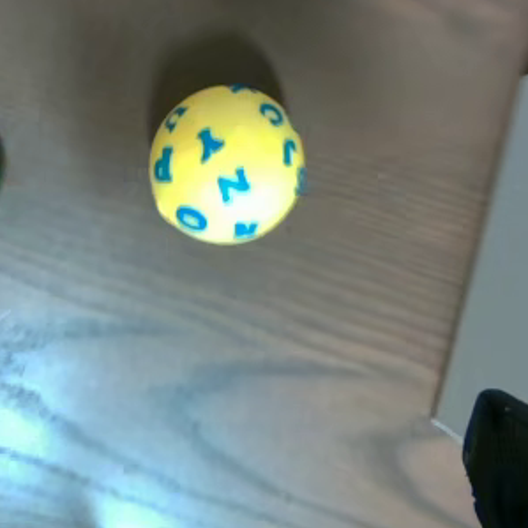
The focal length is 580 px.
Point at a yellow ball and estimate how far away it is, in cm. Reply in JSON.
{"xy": [228, 154], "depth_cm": 21.4}
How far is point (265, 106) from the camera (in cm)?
22.4
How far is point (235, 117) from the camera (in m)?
0.22
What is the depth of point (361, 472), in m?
0.30
